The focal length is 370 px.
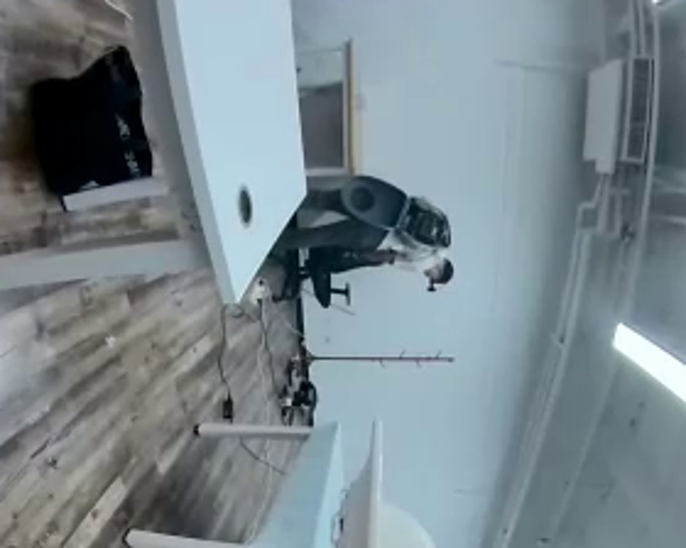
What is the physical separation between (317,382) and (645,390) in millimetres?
3672

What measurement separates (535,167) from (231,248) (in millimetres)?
3817

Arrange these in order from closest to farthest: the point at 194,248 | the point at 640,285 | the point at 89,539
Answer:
1. the point at 194,248
2. the point at 89,539
3. the point at 640,285

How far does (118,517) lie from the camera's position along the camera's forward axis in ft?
3.448

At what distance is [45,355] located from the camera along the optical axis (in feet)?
3.032

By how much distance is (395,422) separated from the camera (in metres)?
4.084

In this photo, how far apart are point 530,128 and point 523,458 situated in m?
3.685

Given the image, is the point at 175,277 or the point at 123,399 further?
the point at 175,277

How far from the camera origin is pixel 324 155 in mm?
3784

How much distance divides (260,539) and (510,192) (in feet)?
12.137

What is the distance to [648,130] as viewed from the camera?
8.022ft

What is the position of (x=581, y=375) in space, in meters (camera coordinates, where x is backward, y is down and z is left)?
(-3.251, 0.909, -2.432)

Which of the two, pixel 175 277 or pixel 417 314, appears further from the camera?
pixel 417 314

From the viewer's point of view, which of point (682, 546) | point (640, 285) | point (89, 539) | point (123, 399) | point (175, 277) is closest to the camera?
point (89, 539)

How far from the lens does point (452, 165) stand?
11.993 ft

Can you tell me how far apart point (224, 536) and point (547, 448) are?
3477 mm

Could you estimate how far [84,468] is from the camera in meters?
0.970

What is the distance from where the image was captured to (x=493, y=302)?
3787 mm

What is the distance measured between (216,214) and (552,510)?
480.5 cm

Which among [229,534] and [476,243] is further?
[476,243]

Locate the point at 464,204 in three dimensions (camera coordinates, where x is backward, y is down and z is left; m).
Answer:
(-3.693, -0.725, -1.183)

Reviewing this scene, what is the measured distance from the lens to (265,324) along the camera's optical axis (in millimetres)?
2971

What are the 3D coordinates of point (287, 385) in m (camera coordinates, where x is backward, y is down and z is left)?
(-3.425, 1.049, 0.541)
